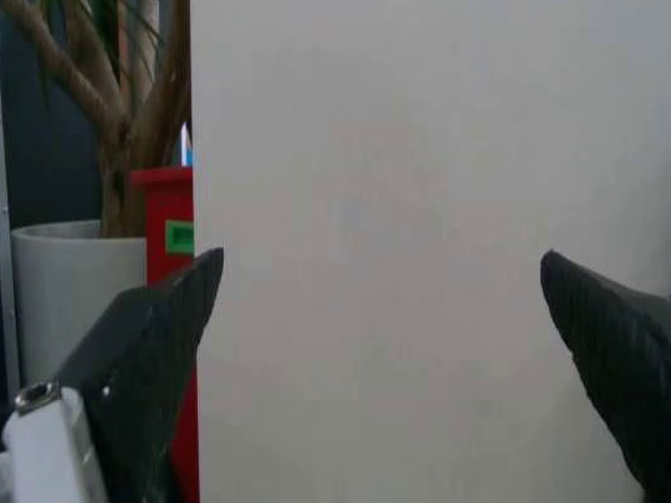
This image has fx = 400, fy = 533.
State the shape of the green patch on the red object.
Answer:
Roughly rectangular
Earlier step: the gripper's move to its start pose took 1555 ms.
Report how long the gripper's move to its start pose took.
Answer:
The move to the start pose took 1555 ms.
Is the pale planter near (71, 298) less than 400 millimeters away from where the picture was taken? Write 1 for yes and 0 for no.
Answer:
0
dist the pale planter near (71, 298) to the small green label near (178, 236)?
Answer:
~244 millimeters
What is the distance between the camera and the surface at (548, 467)?
Answer:
~428 millimeters
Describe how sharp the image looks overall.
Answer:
Soft and slightly blurry
Estimate the distance between the camera and the small green label near (178, 236).
Answer:
~653 millimeters
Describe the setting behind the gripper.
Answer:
A large plain pale surface fills most of the view, with a potted plant and a red object at the left.
